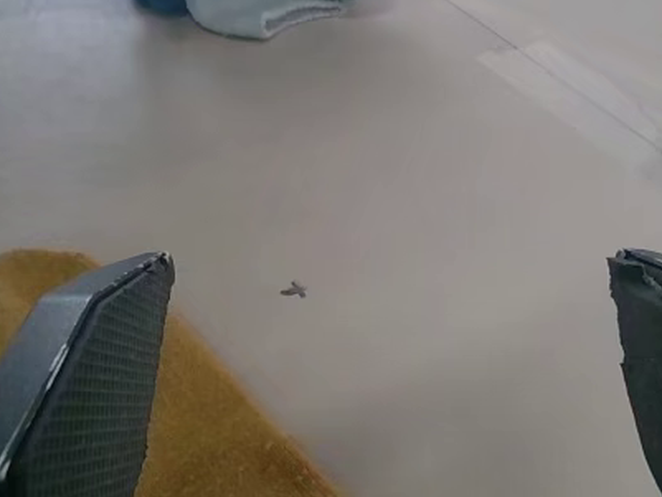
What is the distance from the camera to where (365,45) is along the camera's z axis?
34.3 centimetres

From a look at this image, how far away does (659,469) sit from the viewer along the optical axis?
84mm

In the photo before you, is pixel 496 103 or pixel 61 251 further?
pixel 496 103

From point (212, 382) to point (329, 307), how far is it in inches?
1.99

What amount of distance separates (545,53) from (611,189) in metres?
0.114

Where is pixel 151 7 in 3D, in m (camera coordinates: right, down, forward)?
(-0.093, -0.125, 0.329)

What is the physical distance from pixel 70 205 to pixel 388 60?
18.2 cm

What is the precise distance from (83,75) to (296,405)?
0.184m

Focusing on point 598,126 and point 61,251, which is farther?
point 598,126

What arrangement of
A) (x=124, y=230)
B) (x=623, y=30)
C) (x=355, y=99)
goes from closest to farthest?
1. (x=124, y=230)
2. (x=355, y=99)
3. (x=623, y=30)

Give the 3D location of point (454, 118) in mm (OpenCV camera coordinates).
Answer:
(59, -63, 310)

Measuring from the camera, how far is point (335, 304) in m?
0.221

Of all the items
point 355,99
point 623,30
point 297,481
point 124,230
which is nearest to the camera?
point 297,481

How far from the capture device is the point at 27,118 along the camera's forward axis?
0.260 m

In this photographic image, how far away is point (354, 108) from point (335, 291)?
0.112m

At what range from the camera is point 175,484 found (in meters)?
0.164

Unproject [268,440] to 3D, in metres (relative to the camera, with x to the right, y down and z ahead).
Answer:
(-0.017, 0.051, 0.177)

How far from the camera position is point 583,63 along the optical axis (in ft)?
1.199

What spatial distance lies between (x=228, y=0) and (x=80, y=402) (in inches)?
11.37

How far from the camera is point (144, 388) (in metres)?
0.090

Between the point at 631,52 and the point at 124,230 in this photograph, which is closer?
the point at 124,230

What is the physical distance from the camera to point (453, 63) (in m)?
0.344

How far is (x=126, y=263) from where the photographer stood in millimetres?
95
